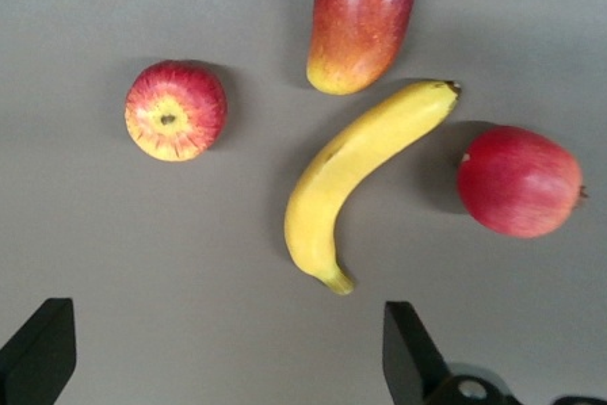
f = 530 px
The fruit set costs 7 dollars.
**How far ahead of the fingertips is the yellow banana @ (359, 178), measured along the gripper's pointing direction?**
8.9 in

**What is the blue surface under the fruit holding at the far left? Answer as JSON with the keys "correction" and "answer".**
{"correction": "The surface is grey, not blue.", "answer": "A round red and yellow fruit that looks like an apple."}

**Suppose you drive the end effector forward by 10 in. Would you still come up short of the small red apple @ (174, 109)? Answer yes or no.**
No

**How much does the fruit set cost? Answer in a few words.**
7 dollars

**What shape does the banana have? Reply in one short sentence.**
It is long and curved, with narrower ends.

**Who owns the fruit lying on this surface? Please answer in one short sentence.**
I can't tell from the photo who owns it.

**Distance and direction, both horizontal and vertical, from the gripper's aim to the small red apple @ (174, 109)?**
2.0 in to the left, then 2.3 in up

